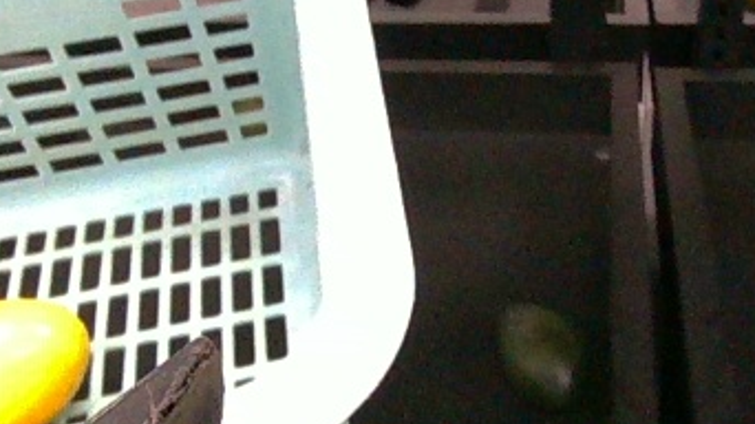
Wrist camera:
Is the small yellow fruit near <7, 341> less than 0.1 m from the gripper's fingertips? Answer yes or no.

no

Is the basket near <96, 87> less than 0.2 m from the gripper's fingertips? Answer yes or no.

no

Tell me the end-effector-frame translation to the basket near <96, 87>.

left by 0.192 m, down by 0.088 m and forward by 0.278 m

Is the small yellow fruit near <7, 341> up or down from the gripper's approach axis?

down

